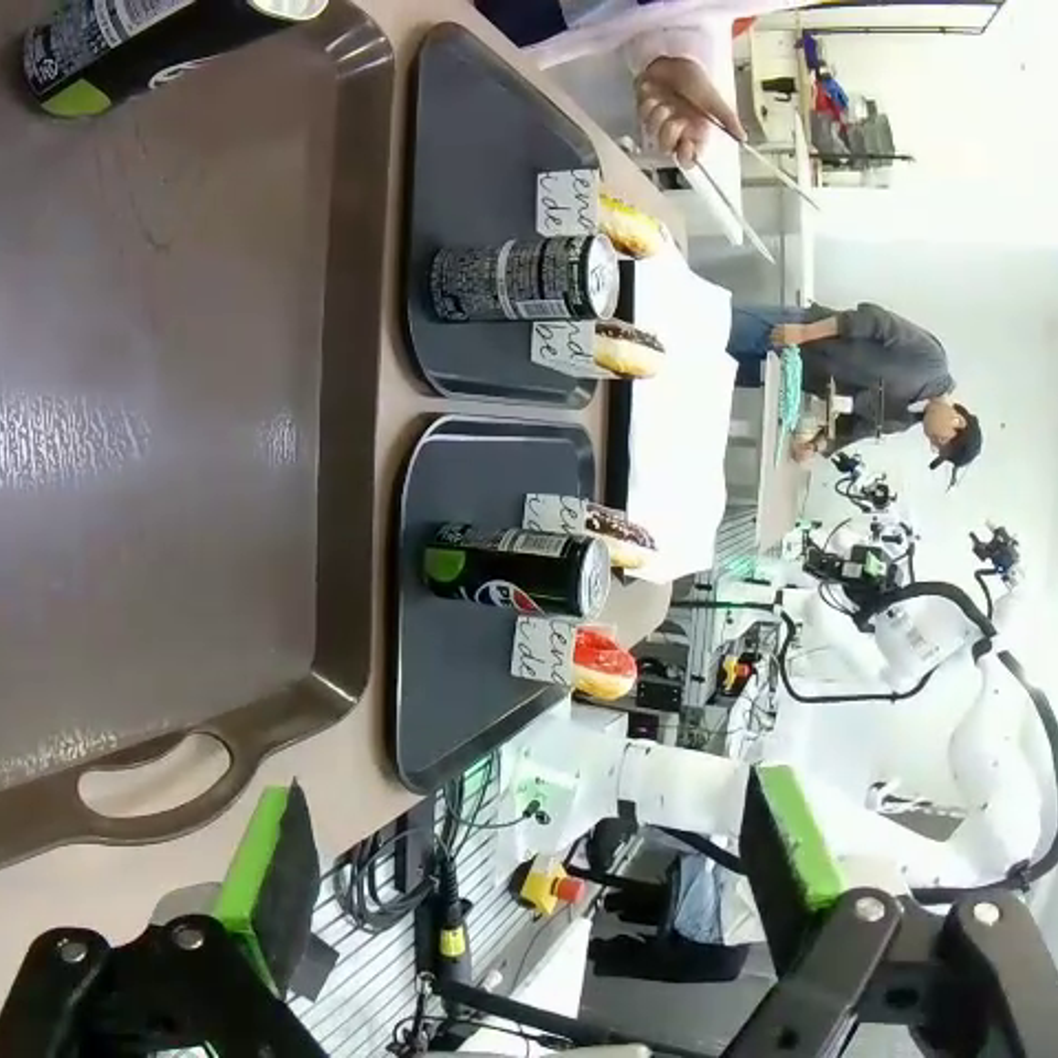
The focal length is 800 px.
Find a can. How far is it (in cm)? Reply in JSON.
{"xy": [565, 276], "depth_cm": 43.6}
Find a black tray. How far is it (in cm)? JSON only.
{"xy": [472, 472], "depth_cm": 57.9}
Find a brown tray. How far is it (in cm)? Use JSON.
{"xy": [95, 494], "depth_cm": 29.8}
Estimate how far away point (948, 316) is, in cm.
367.3
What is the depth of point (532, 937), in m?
1.228
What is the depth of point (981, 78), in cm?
339.4
